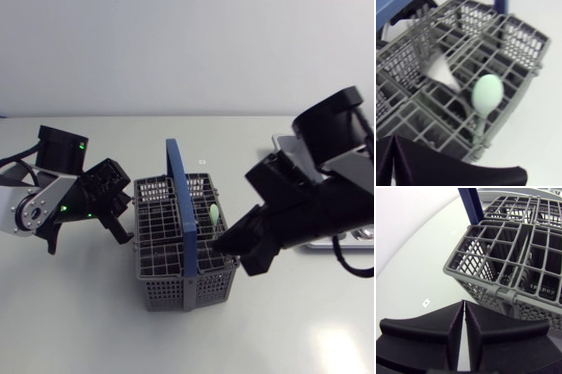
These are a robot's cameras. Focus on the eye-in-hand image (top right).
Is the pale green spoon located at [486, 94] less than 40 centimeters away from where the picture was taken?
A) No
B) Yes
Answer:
B
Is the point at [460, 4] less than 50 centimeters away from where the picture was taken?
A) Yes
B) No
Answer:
A
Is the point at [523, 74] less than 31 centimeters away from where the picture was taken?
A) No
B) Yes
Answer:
B
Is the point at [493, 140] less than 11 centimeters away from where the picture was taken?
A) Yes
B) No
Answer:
B
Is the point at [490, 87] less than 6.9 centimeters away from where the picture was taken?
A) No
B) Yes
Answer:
A
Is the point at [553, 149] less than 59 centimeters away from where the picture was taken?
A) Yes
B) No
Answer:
A
